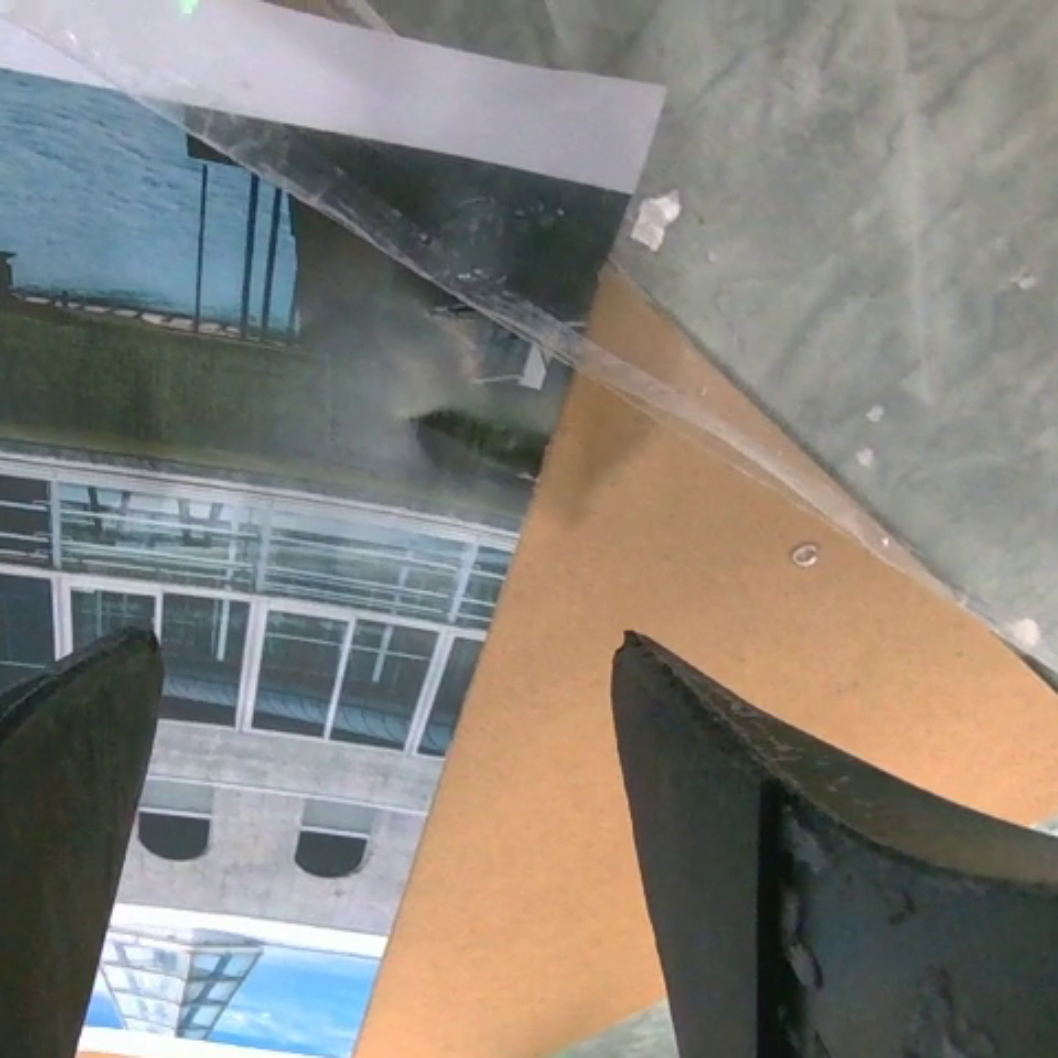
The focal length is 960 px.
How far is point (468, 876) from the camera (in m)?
0.239
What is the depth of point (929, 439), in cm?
16.4
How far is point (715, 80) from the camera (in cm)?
12.7
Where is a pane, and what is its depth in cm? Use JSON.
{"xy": [303, 644], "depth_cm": 18.6}
